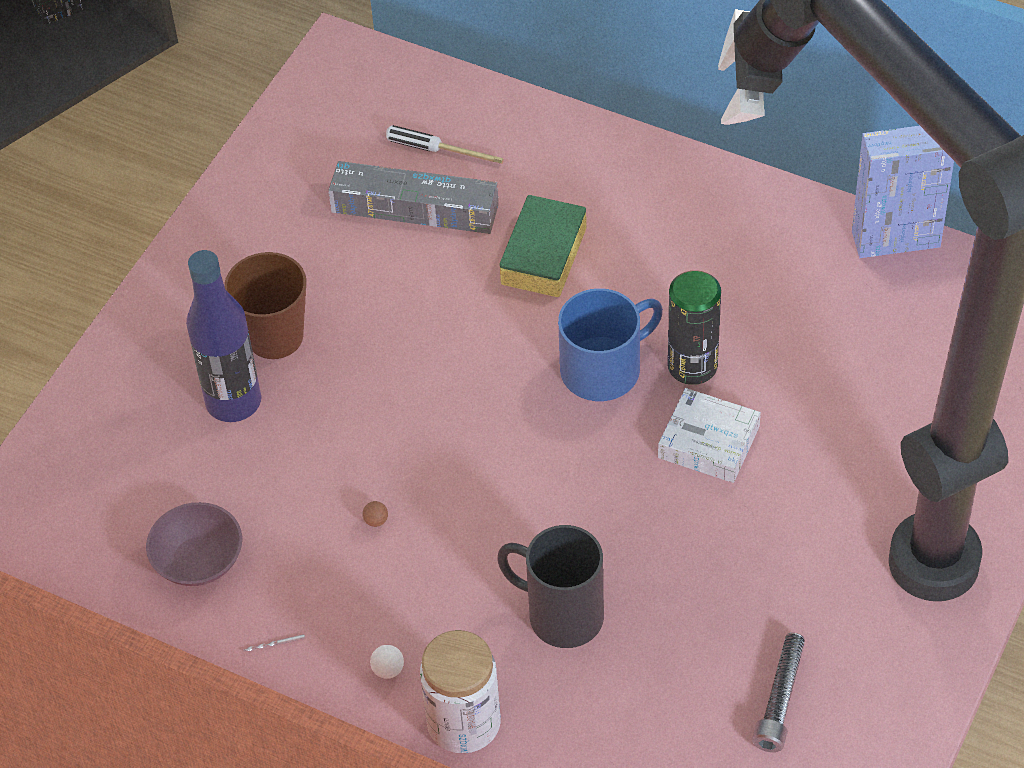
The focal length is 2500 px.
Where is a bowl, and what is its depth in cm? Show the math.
Position in the image: (194, 543)
Edge pixels: (146, 544), (241, 544)
Span in the image = 241 - 146 = 95 px
True span: about 9.5 cm
Depth = focal length * true span / span in the image = 2500 * 9.5 / 95 = 250.0 cm
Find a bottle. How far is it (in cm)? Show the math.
Position in the image: (221, 344)
Edge pixels: (190, 342), (247, 329)
Span in the image = sqrt((247 - 190)^2 + (342 - 329)^2) = 58 px
True span: about 5.8 cm
Depth = focal length * true span / span in the image = 2500 * 5.8 / 58 = 250.0 cm
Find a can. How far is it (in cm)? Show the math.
Position in the image: (694, 327)
Edge pixels: (668, 326), (719, 328)
Span in the image = sqrt((719 - 668)^2 + (328 - 326)^2) = 51 px
True span: about 5.2 cm
Depth = focal length * true span / span in the image = 2500 * 5.2 / 51 = 254.9 cm
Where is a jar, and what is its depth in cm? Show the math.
Position in the image: (460, 691)
Edge pixels: (423, 696), (497, 686)
Span in the image = sqrt((497 - 423)^2 + (696 - 686)^2) = 75 px
True span: about 6.9 cm
Depth = focal length * true span / span in the image = 2500 * 6.9 / 75 = 230.0 cm
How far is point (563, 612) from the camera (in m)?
2.398
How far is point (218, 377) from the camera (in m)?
2.565
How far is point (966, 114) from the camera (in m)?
2.036
